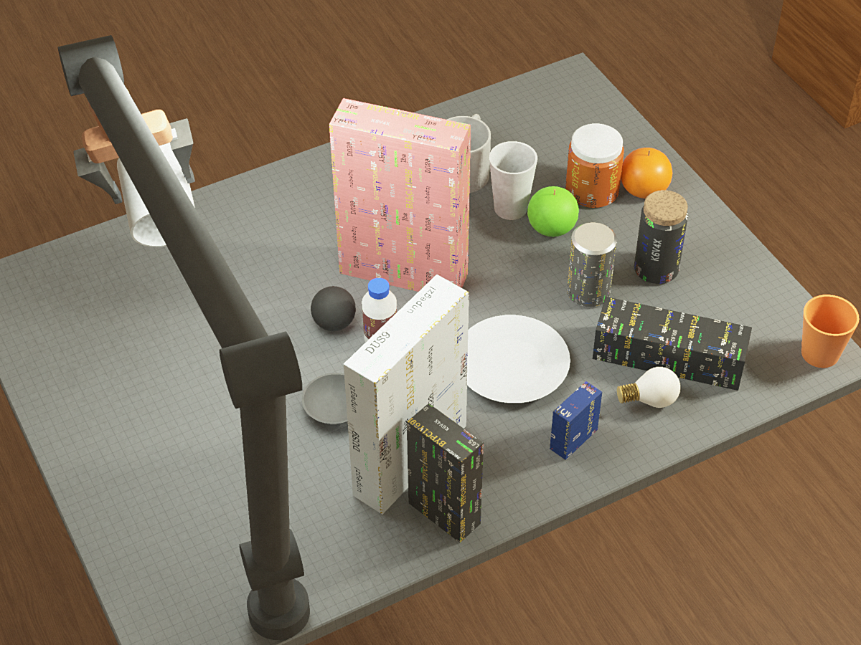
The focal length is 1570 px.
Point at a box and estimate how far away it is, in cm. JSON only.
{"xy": [575, 420], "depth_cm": 212.1}
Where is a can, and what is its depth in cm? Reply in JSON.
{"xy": [591, 264], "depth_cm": 228.4}
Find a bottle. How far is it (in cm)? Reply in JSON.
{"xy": [377, 307], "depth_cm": 224.4}
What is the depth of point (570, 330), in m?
2.329
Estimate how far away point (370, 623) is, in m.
3.006
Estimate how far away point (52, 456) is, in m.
2.180
